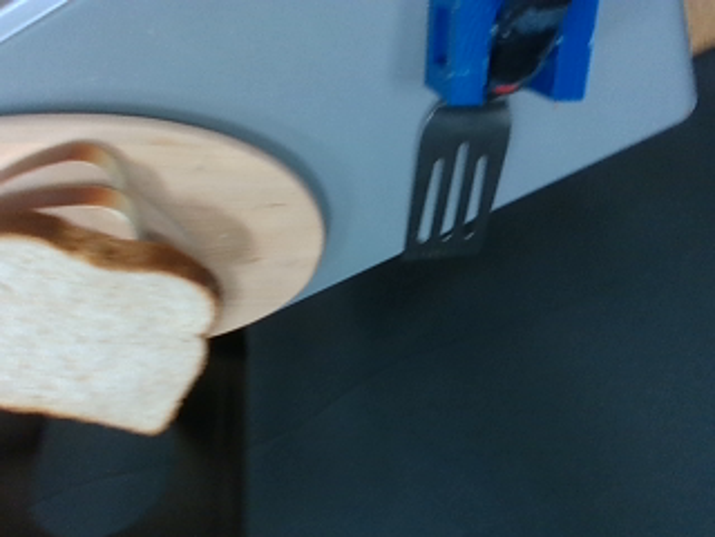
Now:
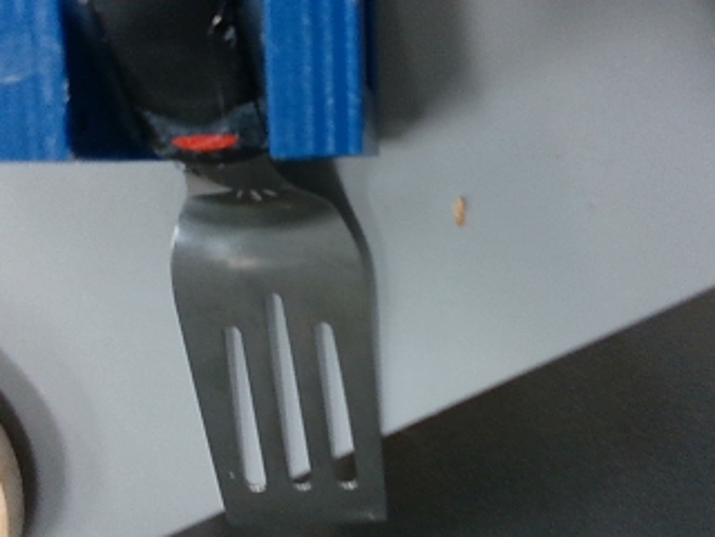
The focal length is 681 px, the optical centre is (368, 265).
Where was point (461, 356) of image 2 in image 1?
[538, 171]
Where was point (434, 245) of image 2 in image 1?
[541, 119]
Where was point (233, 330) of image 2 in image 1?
[438, 160]
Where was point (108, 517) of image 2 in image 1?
[340, 259]
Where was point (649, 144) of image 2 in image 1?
[641, 76]
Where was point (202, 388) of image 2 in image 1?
[414, 189]
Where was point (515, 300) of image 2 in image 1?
[569, 145]
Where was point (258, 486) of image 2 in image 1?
[422, 241]
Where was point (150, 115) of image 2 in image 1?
[493, 78]
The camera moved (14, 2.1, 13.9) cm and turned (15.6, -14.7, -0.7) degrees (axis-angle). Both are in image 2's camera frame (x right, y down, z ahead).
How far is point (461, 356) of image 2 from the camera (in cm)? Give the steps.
Same point in image 1: (538, 171)
Lens distortion: small
Without the rotation = (538, 171) rotated by (-15.6, 14.7, 0.7) degrees = (742, 362)
Disparity in x = 742 - 461 = 281 px
Pixels from centre = 742 - 368 = 374 px
Depth = (focal length * move right - pixels from centre * move ahead) / disparity = (681 * 14 - 374 * 13.9) / 281 = (9534 - 5198.6) / 281 = 4335.4 / 281 = 15.4 cm
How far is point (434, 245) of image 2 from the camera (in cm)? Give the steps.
Same point in image 1: (541, 119)
Lens distortion: small
Without the rotation = (541, 119) rotated by (-15.6, 14.7, 0.7) degrees = (740, 306)
Disparity in x = 740 - 434 = 306 px
Pixels from centre = 740 - 368 = 372 px
Depth = (focal length * move right - pixels from centre * move ahead) / disparity = (681 * 14 - 372 * 13.9) / 306 = (9534 - 5170.8) / 306 = 4363.2 / 306 = 14.3 cm
